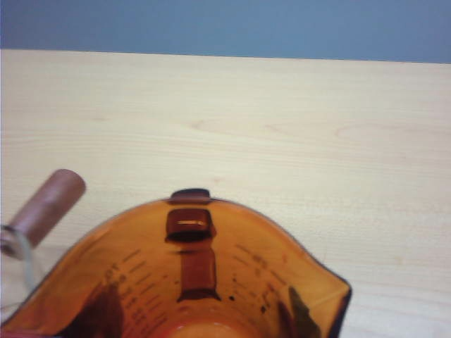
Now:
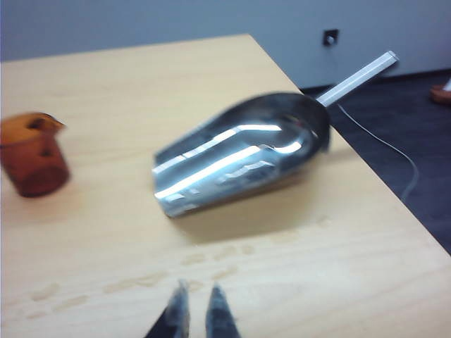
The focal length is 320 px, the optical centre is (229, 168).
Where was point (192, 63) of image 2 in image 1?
[410, 105]
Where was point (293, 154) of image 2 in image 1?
out of view
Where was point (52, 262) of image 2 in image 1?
out of view
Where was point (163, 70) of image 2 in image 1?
[363, 110]
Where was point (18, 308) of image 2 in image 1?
out of view
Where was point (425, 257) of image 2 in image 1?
out of view
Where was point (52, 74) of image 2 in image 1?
[188, 86]
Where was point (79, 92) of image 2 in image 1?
[231, 129]
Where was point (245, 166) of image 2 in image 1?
out of view
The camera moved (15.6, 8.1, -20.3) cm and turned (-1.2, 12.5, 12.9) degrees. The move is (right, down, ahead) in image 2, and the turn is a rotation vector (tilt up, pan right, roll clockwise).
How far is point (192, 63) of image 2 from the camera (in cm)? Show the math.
In image 1: (410, 105)
Lens distortion: small
With the camera's turn undone = (410, 105) rotated by (1.2, -12.5, -12.9) degrees = (311, 75)
Shift in x = 311 - 192 = 119 px
Pixels from centre = 311 - 229 = 82 px
Depth = (focal length * move right - pixels from centre * move ahead) / shift = (320 * 15.6 - 82 * (-20.3)) / 119 = (4992 - (-1664.6)) / 119 = 6656.6 / 119 = 55.9 cm
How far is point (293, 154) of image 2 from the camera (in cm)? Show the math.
In image 1: out of view, so can't triangulate
Depth: about 29.5 cm
